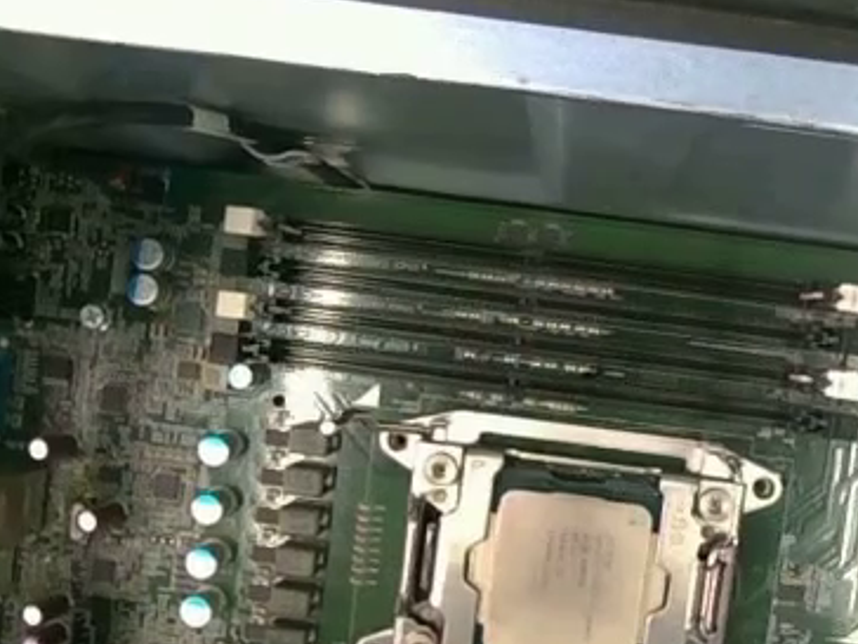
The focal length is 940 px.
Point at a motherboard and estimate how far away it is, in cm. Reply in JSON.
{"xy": [385, 454], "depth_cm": 24.0}
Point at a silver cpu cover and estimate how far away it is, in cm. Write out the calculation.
Location: (592, 572)
Edges: (405, 552), (728, 588)
Size in the image = √((728 − 405)² + (588 − 552)²) = 325 px
Physical size ≈ 8.2 cm
Distance = focal length × physical size ÷ size in the image = 940 × 8.2 ÷ 325 = 23.7 cm
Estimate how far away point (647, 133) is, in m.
0.151
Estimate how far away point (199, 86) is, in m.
0.171
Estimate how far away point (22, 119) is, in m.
0.186
